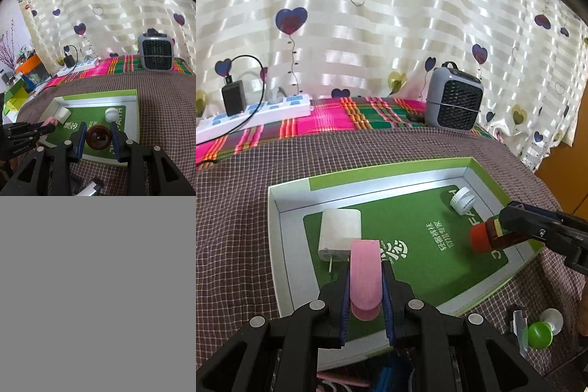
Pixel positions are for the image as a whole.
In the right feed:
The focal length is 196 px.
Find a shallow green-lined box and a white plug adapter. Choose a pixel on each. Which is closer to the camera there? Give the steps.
Shallow green-lined box: at (364, 173), depth: about 18.3 cm
White plug adapter: at (340, 233), depth: about 14.8 cm
Depths: 14.8 < 18.3
Closer to the camera: white plug adapter
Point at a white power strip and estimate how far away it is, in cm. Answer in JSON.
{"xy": [255, 119], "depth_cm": 29.3}
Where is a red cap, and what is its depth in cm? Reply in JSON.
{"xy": [481, 239], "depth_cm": 14.9}
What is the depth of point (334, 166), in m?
0.232
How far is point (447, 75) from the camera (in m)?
0.248
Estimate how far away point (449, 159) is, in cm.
20.7
